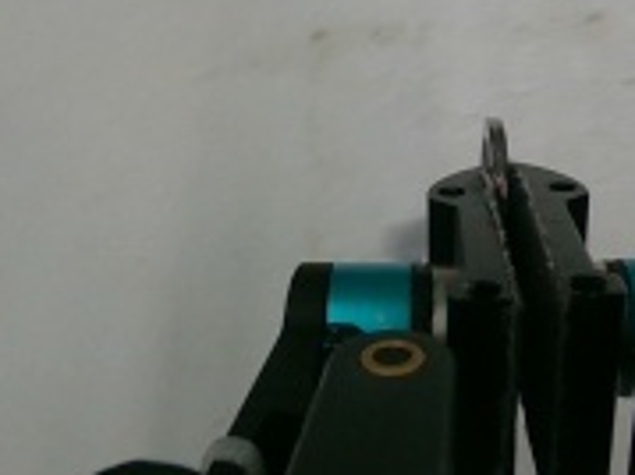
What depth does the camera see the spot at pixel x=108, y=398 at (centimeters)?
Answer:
17.3cm
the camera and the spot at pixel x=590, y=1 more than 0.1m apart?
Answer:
yep
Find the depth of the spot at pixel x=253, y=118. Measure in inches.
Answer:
7.6in
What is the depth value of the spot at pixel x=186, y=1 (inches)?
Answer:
8.3in
